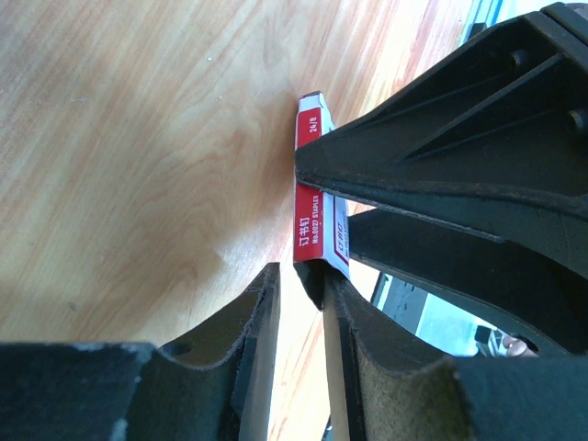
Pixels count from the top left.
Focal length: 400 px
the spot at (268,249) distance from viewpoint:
16.9 cm
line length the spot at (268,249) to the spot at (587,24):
12.7 cm
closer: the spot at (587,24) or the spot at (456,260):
the spot at (587,24)
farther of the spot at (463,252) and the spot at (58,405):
the spot at (463,252)
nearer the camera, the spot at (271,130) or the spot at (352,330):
the spot at (352,330)
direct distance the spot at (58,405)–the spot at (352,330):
6.2 cm
